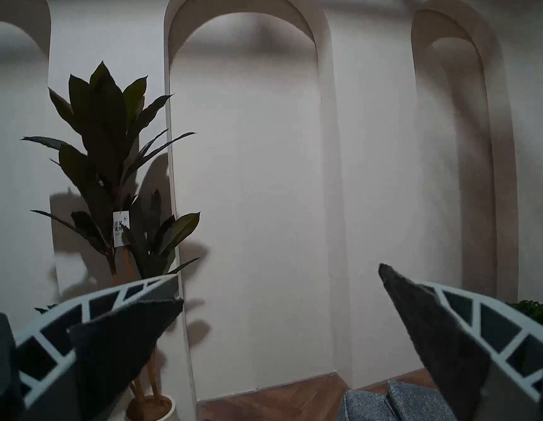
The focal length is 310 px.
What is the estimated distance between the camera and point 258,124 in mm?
1564

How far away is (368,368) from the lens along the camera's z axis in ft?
5.149

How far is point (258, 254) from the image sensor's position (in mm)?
1605

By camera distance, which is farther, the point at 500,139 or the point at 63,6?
the point at 500,139

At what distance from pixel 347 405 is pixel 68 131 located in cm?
137.9

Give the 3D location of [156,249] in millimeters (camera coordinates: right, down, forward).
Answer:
(-463, 159, 1237)

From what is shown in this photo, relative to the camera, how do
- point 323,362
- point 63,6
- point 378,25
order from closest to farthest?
point 63,6, point 378,25, point 323,362

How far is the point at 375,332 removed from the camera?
5.135 ft

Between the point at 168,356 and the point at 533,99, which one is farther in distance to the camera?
the point at 533,99

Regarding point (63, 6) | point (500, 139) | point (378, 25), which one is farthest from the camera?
point (500, 139)

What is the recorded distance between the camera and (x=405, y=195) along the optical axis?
1564 millimetres

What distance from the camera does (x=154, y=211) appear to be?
123.6 cm

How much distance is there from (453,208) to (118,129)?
1935mm

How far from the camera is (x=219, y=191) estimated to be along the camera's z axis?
154.0 centimetres

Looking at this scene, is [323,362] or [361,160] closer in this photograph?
[361,160]

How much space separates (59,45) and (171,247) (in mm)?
980

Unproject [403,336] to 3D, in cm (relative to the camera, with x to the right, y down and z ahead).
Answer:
(71.7, 69.2, 160.8)

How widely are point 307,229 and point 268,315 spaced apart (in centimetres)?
50.2

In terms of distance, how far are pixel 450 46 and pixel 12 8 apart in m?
2.604

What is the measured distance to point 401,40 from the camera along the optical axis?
1.522m

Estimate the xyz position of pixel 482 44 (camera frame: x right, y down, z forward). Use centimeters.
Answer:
(146.6, -114.6, 182.5)

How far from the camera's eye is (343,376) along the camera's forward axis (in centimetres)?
164.7

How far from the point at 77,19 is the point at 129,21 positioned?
0.752 feet
